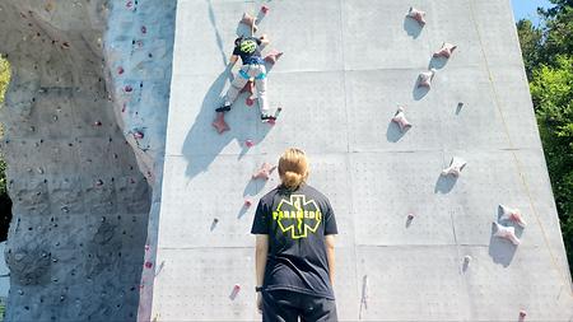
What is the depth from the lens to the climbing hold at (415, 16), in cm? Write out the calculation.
Opposite edges: (406, 13), (425, 23)
Actual size across the view ≈ 19.6 cm
Apparent size = √((425 − 406)² + (23 − 13)²) = 21 px
Focal length ≈ 520 px
Depth = focal length × actual size ÷ apparent size = 520 × 19.6 ÷ 21 = 485.3 cm
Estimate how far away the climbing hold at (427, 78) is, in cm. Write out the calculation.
Opposite edges: (428, 70), (428, 88)
Actual size across the view ≈ 15.7 cm
Apparent size = 88 − 70 = 18 px
Depth = focal length × actual size ÷ apparent size = 520 × 15.7 ÷ 18 = 453.6 cm
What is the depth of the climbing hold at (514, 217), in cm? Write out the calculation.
Opposite edges: (499, 213), (526, 223)
Actual size across the view ≈ 22.4 cm
Apparent size = √((526 − 499)² + (223 − 213)²) = 29 px
Depth = focal length × actual size ÷ apparent size = 520 × 22.4 ÷ 29 = 401.7 cm
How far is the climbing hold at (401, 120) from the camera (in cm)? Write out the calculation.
Opposite edges: (397, 108), (410, 127)
Actual size across the view ≈ 20.1 cm
Apparent size = √((410 − 397)² + (127 − 108)²) = 23 px
Depth = focal length × actual size ÷ apparent size = 520 × 20.1 ÷ 23 = 454.4 cm
